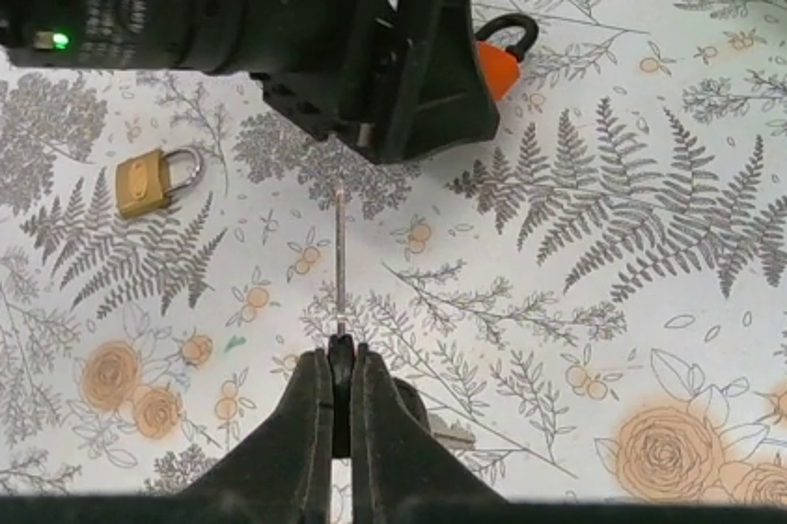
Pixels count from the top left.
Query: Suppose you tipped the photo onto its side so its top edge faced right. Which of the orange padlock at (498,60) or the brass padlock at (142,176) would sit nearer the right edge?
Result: The orange padlock
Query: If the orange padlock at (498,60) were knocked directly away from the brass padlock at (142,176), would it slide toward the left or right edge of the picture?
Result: Right
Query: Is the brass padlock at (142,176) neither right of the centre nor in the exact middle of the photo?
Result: Yes
